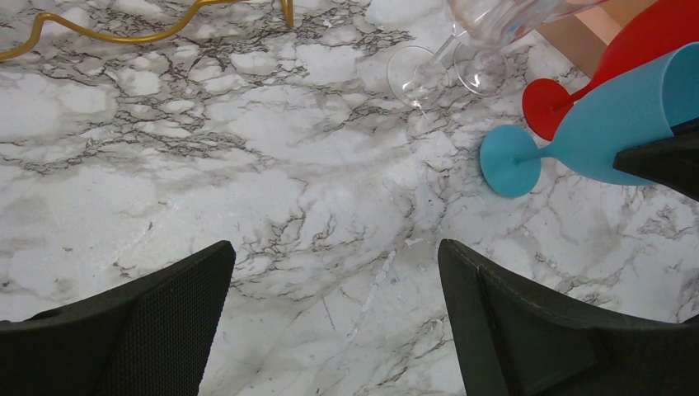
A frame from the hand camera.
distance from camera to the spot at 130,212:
27 cm
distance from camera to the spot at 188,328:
11 cm
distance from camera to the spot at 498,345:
9 cm
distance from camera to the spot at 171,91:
29 cm
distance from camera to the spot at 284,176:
31 cm
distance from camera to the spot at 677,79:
23 cm
